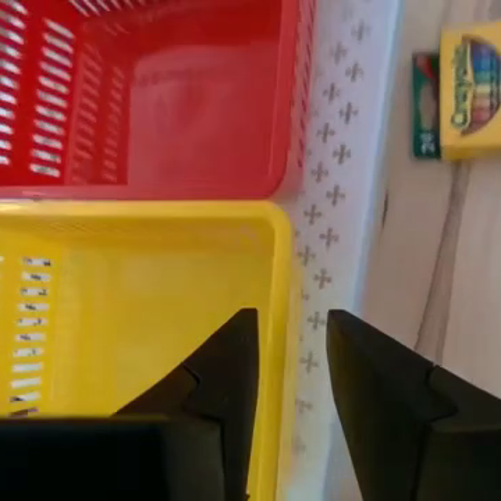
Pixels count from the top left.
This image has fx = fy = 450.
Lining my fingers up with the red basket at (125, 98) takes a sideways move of 0.082 m left.
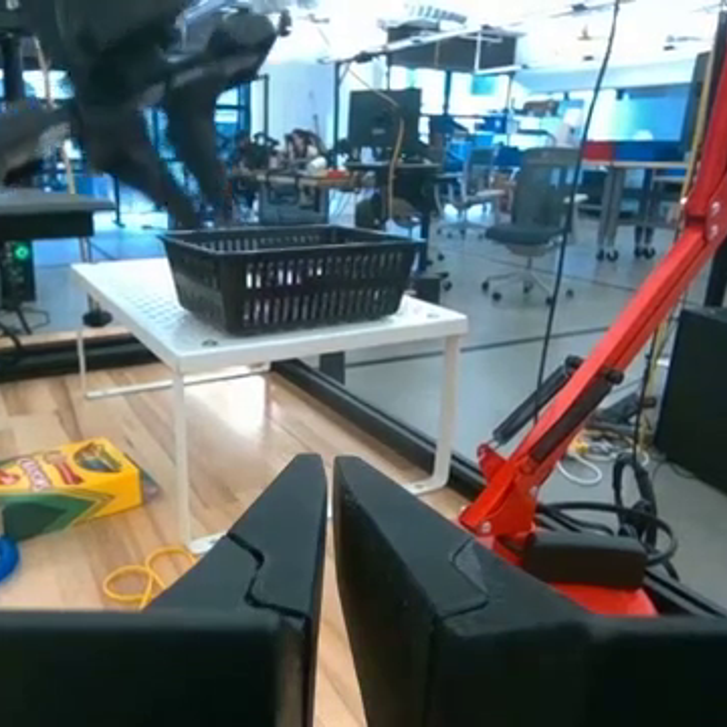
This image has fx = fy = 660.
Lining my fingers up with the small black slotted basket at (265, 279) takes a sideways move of 0.018 m left.
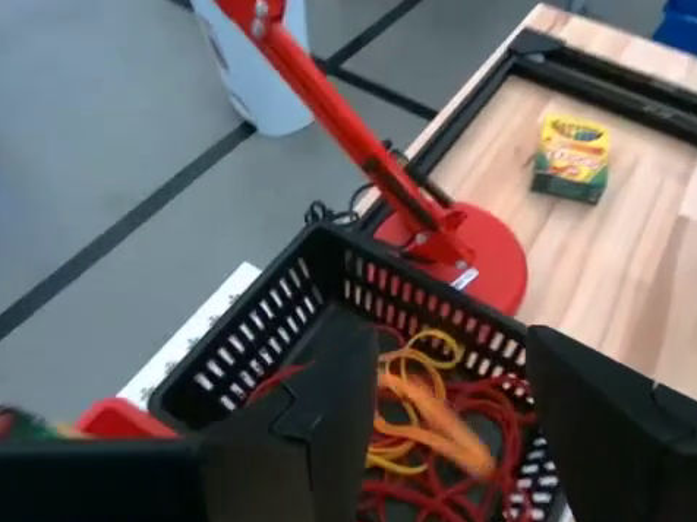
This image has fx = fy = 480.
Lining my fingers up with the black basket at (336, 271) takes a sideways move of 0.050 m left.
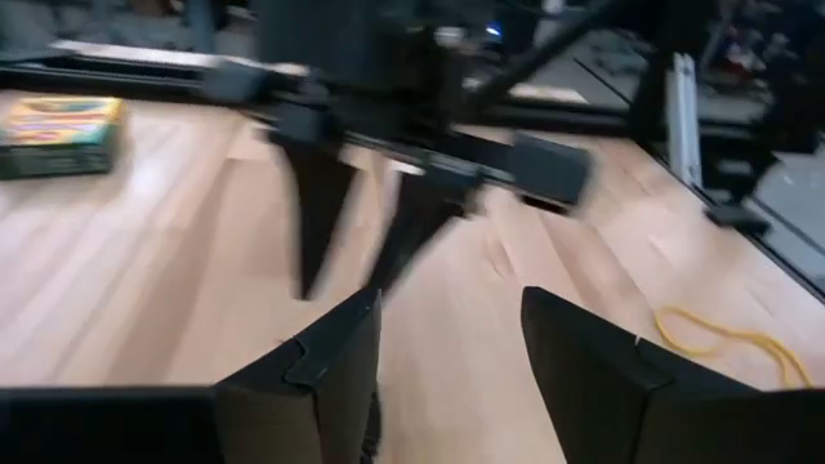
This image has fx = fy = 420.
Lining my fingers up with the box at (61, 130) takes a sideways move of 0.289 m left.
